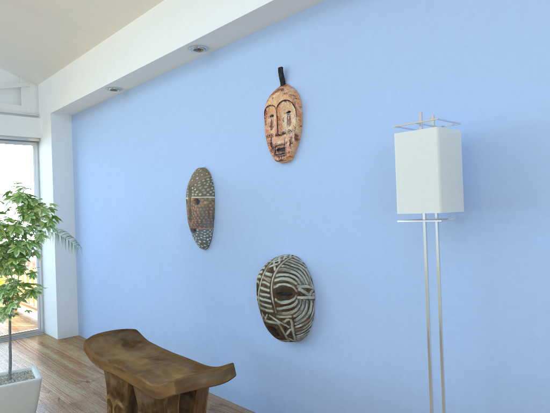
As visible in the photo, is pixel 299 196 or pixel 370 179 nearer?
pixel 370 179

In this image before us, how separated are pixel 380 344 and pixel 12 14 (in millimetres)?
3606

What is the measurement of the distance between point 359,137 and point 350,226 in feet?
1.37

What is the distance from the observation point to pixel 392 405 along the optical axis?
82.8 inches

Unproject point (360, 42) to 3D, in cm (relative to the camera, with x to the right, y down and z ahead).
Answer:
(39, -75, 219)

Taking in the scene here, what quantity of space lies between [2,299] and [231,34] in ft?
6.65

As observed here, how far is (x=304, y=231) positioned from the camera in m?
2.47

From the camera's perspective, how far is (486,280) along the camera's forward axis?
1792mm

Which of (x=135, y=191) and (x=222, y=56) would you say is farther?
(x=135, y=191)

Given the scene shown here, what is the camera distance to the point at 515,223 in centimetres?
171

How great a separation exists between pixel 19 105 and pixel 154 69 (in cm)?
227

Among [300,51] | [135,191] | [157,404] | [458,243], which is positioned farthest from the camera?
[135,191]

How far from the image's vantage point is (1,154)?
4.72 metres

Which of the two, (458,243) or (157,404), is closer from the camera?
(458,243)

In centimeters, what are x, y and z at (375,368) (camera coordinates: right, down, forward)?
(46, 73, 217)

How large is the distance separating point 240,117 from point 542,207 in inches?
67.7

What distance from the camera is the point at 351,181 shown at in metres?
2.24

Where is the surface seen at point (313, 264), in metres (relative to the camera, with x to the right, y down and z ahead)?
(0.20, 0.29, 2.43)

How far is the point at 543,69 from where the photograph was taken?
1634 mm

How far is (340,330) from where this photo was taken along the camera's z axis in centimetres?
231

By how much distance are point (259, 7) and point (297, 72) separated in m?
0.37

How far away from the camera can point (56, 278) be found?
463 centimetres

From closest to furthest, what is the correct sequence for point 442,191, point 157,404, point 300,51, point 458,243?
1. point 442,191
2. point 458,243
3. point 157,404
4. point 300,51
